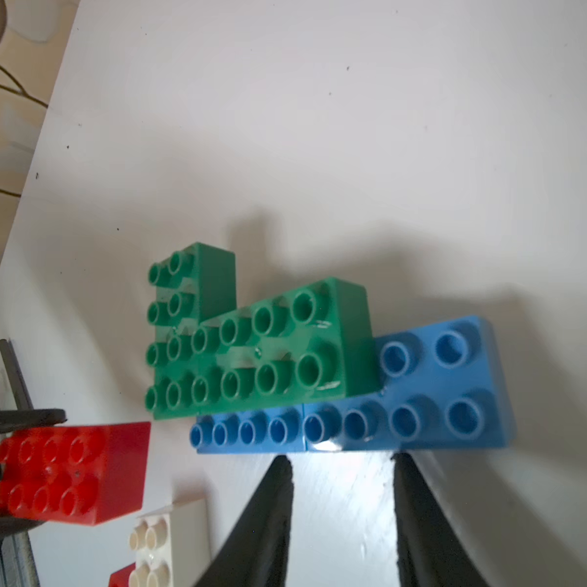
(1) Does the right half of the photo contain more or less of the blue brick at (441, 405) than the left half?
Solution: More.
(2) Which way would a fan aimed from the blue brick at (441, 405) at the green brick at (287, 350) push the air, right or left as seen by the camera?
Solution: Left.
